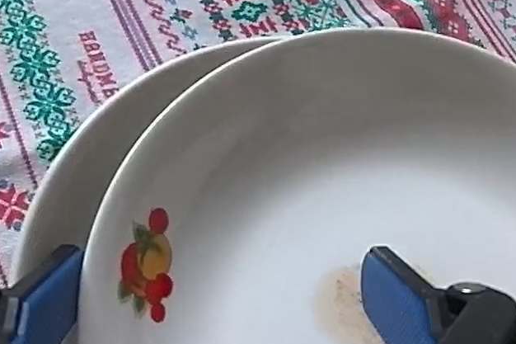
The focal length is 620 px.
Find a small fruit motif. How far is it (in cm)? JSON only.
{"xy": [145, 268], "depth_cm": 14.7}
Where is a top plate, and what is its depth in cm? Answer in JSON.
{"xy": [368, 219], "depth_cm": 17.8}
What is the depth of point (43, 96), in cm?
21.7
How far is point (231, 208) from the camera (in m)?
0.17
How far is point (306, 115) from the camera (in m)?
0.18
